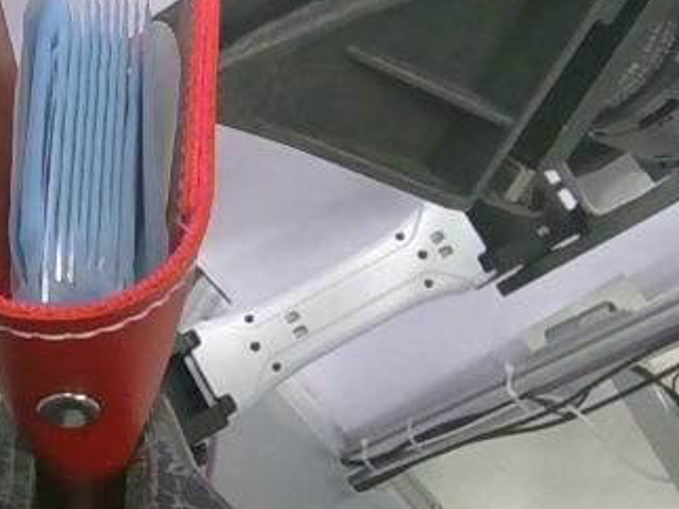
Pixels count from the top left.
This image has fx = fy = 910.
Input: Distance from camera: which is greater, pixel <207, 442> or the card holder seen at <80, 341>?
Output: Pixel <207, 442>
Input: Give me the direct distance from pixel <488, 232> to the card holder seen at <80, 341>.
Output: About 52.2 cm
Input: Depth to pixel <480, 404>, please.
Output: About 86.3 cm
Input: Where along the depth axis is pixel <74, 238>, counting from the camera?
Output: About 9.7 cm
